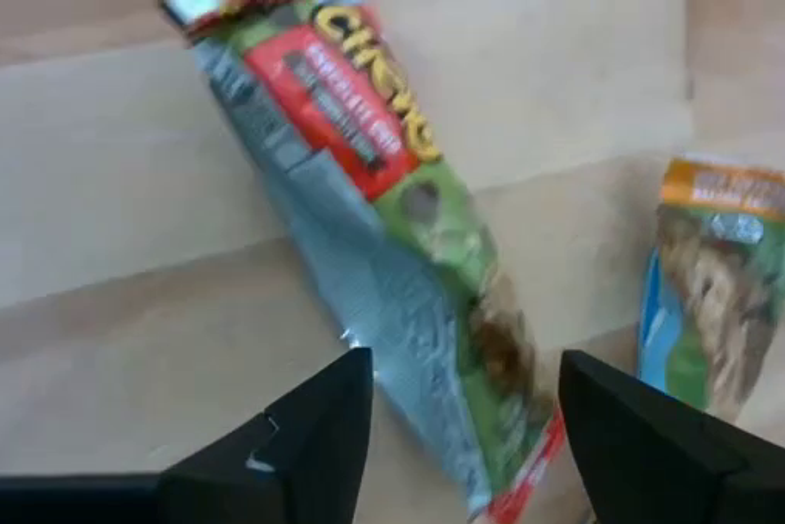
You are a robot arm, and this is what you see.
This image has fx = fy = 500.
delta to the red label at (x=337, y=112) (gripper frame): left by 2.4 cm; up by 5.4 cm; back by 0.8 cm
